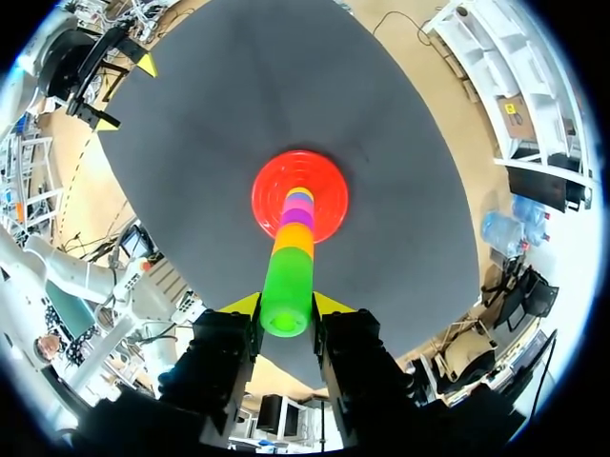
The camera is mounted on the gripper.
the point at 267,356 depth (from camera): 49.8 cm.
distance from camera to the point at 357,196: 35.8 cm.
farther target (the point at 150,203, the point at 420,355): The point at 420,355.
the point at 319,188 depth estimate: 33.5 cm.
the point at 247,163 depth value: 35.1 cm.
